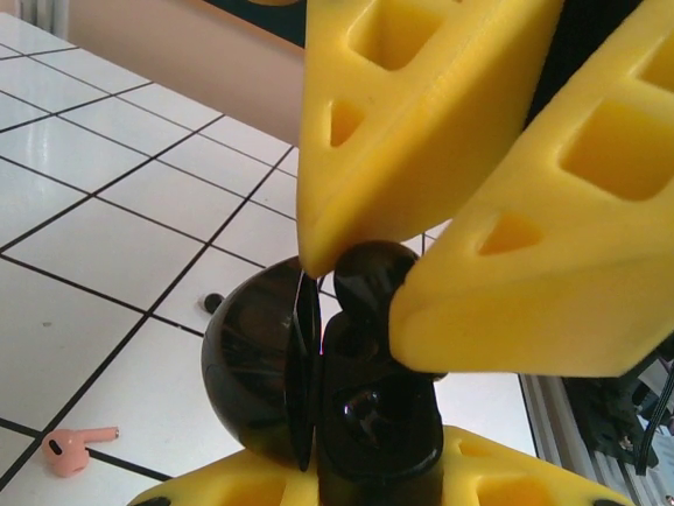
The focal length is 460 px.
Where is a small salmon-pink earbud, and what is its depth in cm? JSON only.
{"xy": [63, 448], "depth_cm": 20.8}
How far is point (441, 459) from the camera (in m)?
0.069
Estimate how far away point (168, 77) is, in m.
0.662
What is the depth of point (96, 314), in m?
0.286
